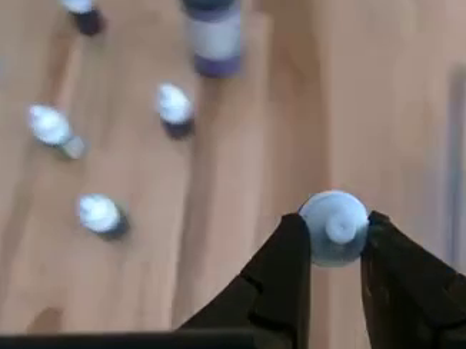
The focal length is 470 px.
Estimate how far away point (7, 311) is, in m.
0.245
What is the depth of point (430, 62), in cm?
33.1
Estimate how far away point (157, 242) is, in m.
0.267
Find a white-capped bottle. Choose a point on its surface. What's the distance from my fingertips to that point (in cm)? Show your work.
Where the fingertips would meet: at (338, 233), depth ≈ 10.9 cm
White-capped bottle: at (49, 123), depth ≈ 24.5 cm
Ahead = object depth − fingertip depth = 24.5 − 10.9 = 13.6 cm
Right of the fingertips ≈ -14.0 cm
Down from the fingertips ≈ -3.5 cm
Total distance = √(ahead² + right² + down²) = √(13.6² + (-14.0)² + (-3.5)²) = 19.8 cm
